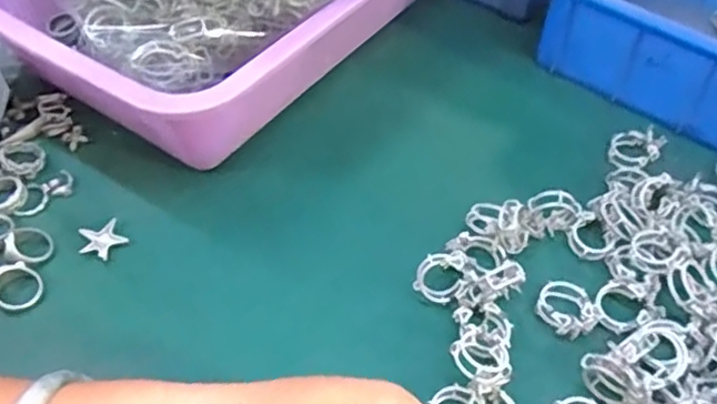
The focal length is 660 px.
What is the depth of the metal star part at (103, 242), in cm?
35.5
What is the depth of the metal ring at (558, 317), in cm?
33.8
